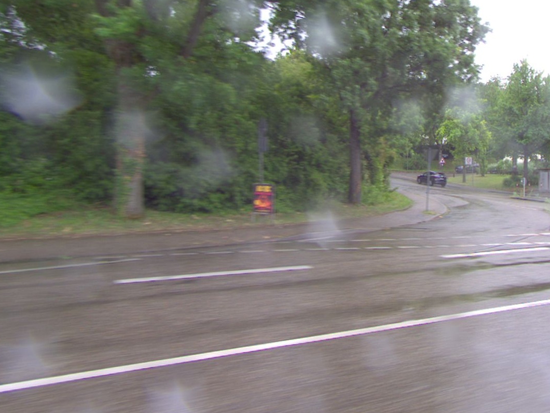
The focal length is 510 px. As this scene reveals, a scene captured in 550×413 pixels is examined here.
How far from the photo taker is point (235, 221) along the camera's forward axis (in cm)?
1572

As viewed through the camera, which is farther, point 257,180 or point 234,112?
point 234,112

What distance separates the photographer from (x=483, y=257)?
30.2 ft

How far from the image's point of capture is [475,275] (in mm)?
7250

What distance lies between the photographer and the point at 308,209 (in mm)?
19484

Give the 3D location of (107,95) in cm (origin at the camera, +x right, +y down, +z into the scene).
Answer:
(-531, -342, 1716)

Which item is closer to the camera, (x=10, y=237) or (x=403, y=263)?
(x=403, y=263)

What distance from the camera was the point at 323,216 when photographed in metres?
18.0

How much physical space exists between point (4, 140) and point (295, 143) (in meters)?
10.4

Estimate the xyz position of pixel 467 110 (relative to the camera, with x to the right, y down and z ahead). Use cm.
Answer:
(2303, -1093, 5822)

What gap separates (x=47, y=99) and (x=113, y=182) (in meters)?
5.77

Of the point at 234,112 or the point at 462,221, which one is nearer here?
the point at 462,221

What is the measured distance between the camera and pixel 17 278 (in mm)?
16156

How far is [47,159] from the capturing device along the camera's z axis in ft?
55.8

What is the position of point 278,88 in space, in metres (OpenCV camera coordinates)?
(0.22, -5.30, 23.81)

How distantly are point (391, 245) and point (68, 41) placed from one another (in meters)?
15.9

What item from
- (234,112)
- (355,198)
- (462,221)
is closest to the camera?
(462,221)

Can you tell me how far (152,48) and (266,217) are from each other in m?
5.89

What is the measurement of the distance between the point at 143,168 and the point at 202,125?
7.83ft

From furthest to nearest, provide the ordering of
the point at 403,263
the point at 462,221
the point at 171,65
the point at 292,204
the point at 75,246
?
1. the point at 292,204
2. the point at 462,221
3. the point at 171,65
4. the point at 75,246
5. the point at 403,263

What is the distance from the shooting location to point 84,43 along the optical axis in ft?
67.3

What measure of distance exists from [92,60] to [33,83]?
197 cm

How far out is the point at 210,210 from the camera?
18.1 meters
